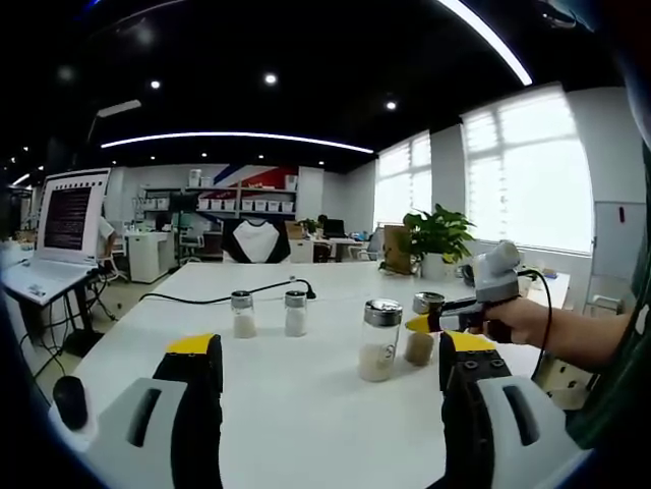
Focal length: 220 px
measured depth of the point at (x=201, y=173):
449.9 centimeters.
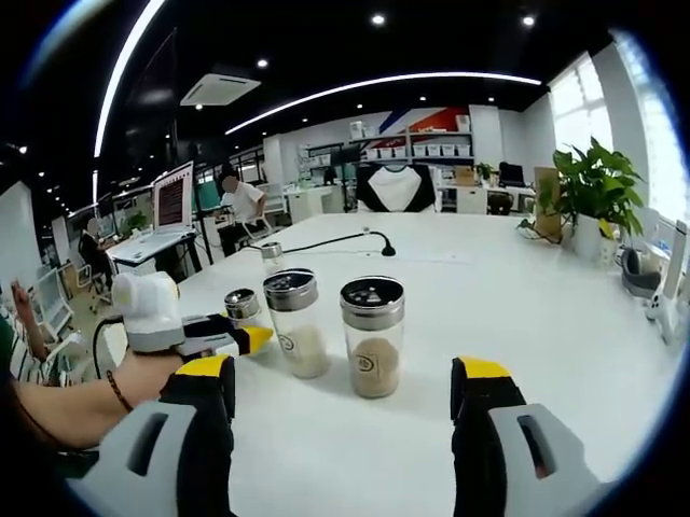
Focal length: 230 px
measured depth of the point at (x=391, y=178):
127.5 centimeters.
